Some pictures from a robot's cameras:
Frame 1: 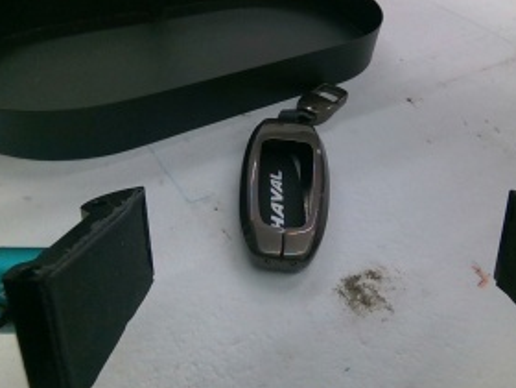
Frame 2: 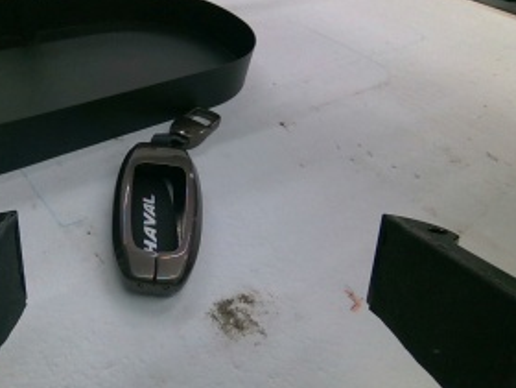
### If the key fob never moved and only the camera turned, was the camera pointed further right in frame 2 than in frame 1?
yes

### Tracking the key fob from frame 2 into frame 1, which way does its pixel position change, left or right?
right

